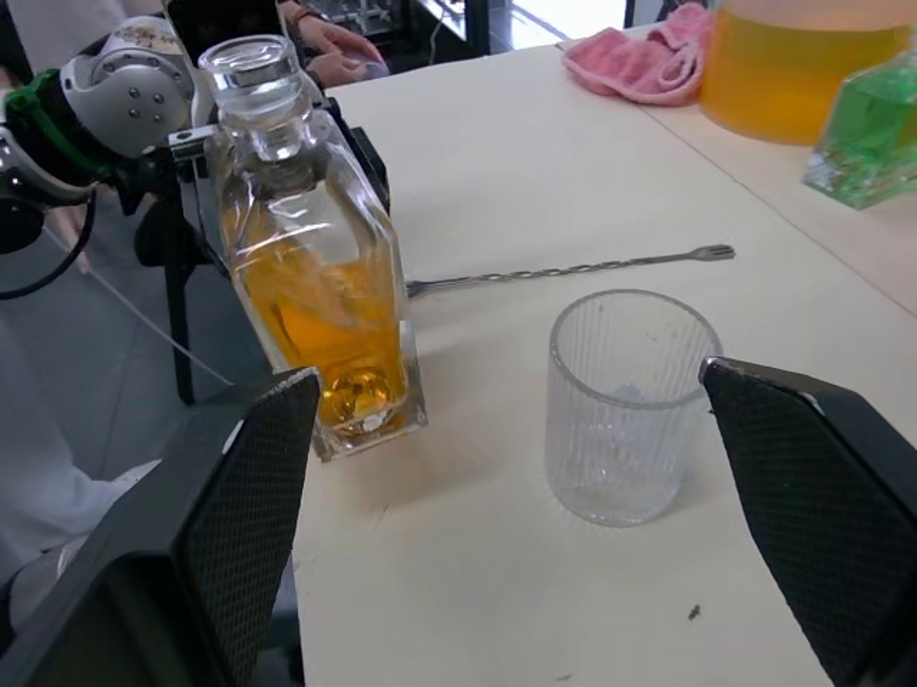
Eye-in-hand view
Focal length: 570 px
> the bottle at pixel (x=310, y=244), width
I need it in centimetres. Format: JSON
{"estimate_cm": 5.6}
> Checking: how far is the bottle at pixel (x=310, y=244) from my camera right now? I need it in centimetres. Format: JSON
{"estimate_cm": 18.6}
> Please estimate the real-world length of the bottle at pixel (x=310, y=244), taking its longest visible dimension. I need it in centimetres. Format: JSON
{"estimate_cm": 15.9}
